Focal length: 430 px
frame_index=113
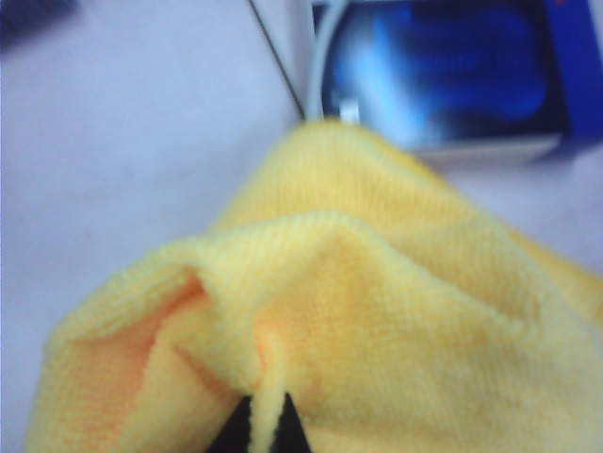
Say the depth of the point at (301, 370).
Around 4.0 in
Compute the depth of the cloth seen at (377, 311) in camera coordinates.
Around 4.1 in
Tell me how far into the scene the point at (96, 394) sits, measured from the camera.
Around 3.4 in
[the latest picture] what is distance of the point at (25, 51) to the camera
Around 5.9 in
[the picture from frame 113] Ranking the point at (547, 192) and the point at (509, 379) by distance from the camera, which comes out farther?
The point at (547, 192)
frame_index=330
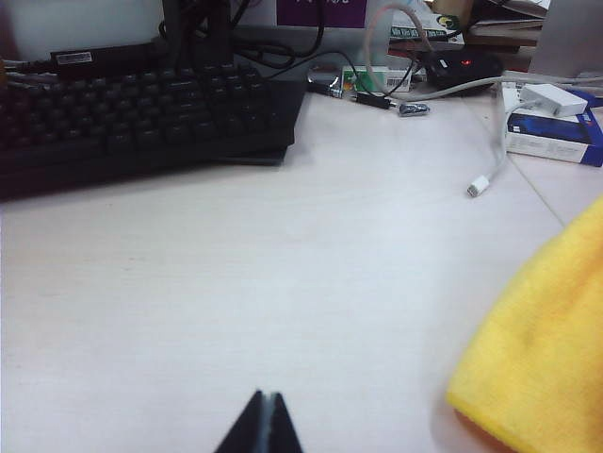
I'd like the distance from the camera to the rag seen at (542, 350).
Around 8.1 in
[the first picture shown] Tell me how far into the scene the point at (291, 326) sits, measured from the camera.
Around 4.0 in
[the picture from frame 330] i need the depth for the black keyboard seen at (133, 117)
Around 15.4 in
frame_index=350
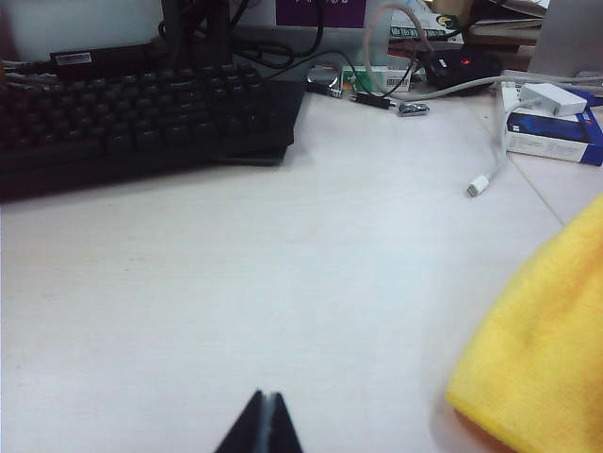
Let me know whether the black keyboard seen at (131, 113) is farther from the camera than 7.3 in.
Yep
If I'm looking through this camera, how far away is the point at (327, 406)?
Around 8.8 in
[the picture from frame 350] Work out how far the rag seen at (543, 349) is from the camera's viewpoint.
Around 8.1 in
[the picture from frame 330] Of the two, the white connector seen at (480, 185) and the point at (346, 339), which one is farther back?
The white connector seen at (480, 185)
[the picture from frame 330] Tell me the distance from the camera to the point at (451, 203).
Around 14.7 in
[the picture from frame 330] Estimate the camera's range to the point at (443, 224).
Around 13.8 in
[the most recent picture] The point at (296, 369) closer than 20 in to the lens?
Yep
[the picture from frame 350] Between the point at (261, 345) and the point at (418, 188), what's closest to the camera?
The point at (261, 345)
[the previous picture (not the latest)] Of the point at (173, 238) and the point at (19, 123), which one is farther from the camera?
The point at (19, 123)
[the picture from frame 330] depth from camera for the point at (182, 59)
Around 19.3 in
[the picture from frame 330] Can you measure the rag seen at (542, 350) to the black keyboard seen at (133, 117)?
Around 14.4 in
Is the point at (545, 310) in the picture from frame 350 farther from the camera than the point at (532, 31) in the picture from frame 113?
Yep
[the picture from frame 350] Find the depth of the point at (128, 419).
Around 8.5 in
